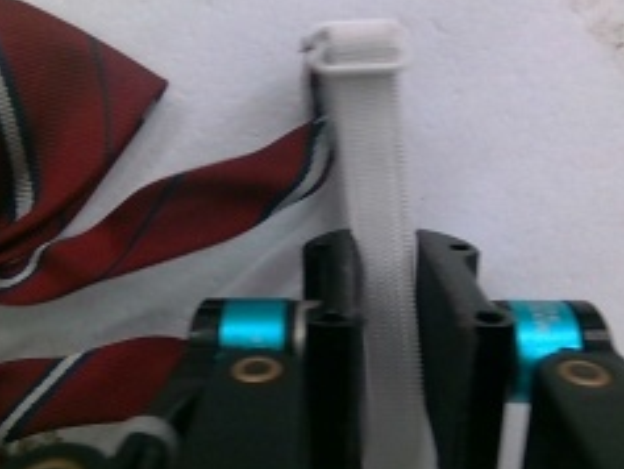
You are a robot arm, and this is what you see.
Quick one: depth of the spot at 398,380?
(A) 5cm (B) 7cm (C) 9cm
C

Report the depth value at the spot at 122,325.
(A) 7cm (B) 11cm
B

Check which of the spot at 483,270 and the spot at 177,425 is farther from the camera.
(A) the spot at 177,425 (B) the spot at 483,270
B

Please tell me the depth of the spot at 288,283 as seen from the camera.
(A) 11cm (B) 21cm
A

